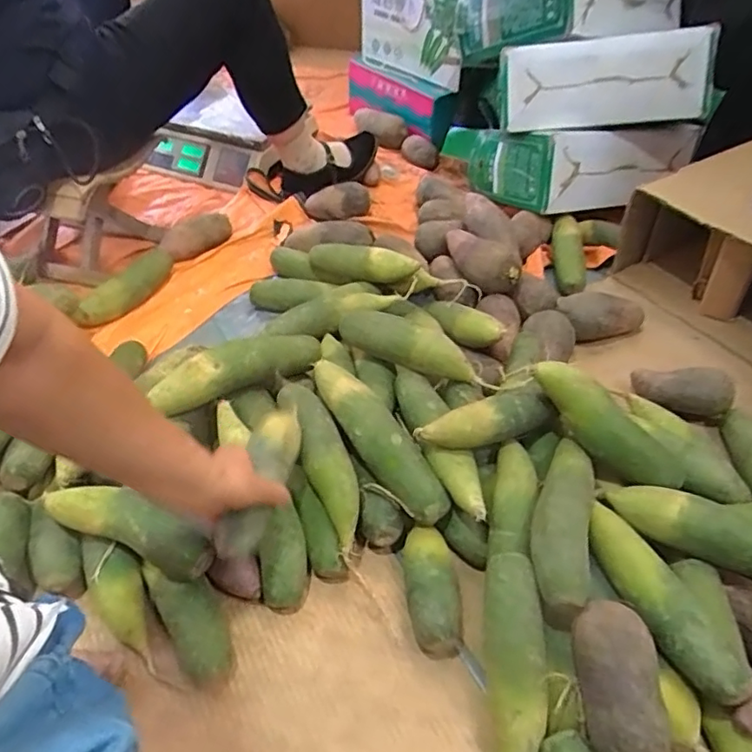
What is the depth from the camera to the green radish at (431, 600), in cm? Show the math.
Edge pixels: (419, 526), (442, 659)
True size parallel to the image plane: about 14.6 cm
Apparent size = sqrt((442 - 419)^2 + (659 - 526)^2) = 135 px
Focal length: about 590 px
Distance = focal length * true size / apparent size = 590 * 14.6 / 135 = 63.8 cm
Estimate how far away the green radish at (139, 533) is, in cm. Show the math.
Edge pixels: (48, 492), (207, 570)
True size parallel to the image plane: about 18.7 cm
Apparent size = sqrt((207 - 48)^2 + (570 - 492)^2) = 177 px
Distance = focal length * true size / apparent size = 590 * 18.7 / 177 = 62.3 cm
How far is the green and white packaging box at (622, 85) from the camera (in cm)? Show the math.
Edge pixels: (499, 89), (713, 71)
True size parallel to the image plane: about 38.4 cm
Apparent size = sqrt((713 - 499)^2 + (89 - 71)^2) = 215 px
Distance = focal length * true size / apparent size = 590 * 38.4 / 215 = 105.4 cm
